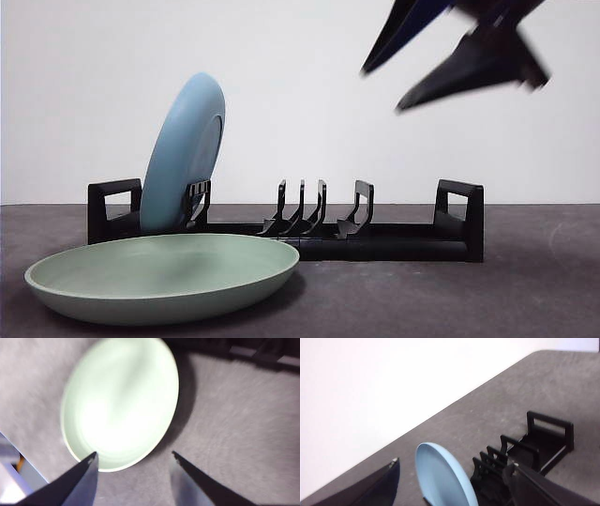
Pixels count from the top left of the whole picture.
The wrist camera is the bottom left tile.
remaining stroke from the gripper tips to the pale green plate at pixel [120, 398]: 22.2 centimetres
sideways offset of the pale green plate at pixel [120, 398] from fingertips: 2.1 centimetres to the left
